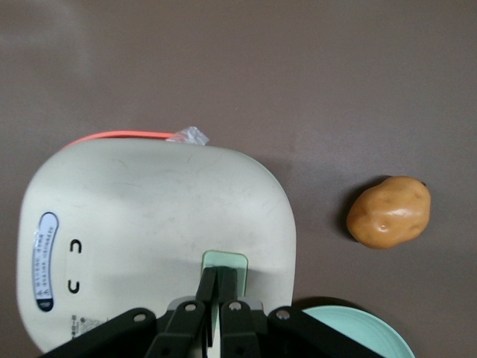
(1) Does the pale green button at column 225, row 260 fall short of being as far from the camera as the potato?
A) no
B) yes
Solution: B) yes
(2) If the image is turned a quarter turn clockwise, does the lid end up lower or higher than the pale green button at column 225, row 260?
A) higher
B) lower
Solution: A) higher
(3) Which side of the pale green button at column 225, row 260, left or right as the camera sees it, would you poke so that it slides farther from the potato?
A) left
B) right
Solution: B) right
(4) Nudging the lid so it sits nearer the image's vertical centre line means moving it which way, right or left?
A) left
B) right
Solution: B) right
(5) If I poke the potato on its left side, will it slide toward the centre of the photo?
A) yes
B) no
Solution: B) no
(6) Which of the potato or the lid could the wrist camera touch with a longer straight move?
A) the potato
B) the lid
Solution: A) the potato
